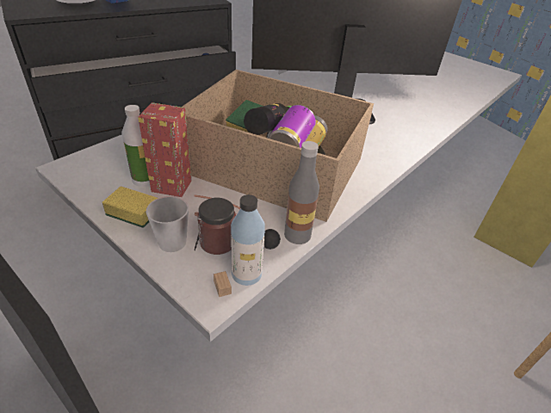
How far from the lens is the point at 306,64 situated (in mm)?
1234

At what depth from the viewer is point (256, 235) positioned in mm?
691

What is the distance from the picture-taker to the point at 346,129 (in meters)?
1.095

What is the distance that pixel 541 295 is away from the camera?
1.661 metres

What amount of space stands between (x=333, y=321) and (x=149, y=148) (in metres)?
0.971

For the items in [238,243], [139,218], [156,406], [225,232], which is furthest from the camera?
[156,406]

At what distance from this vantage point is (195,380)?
4.265ft

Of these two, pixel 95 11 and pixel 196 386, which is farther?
pixel 95 11

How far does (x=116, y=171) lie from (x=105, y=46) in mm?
855

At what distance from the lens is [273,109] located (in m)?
0.930

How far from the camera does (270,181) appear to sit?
3.034 feet

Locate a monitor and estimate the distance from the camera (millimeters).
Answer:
(352, 37), 1162 millimeters

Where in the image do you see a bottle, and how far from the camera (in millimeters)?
[134,147], 908 millimeters

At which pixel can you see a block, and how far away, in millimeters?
(222, 284), 741 millimeters

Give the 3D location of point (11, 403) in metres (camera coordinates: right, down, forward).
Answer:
(-0.799, 0.595, 1.213)

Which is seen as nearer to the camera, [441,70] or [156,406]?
[156,406]

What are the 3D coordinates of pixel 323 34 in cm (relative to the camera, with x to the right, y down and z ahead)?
(14.0, -50.5, 117.8)

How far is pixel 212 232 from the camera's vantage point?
77.9cm

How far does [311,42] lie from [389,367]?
1096 mm

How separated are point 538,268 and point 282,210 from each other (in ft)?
4.738
